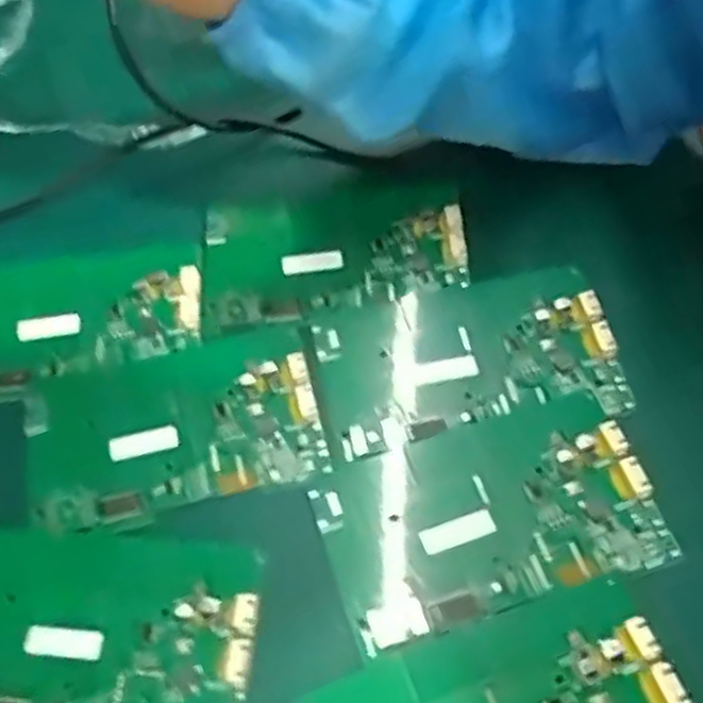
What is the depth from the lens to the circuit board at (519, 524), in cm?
33.7
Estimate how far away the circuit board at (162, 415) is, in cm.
37.1
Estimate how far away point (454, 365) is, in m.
0.372
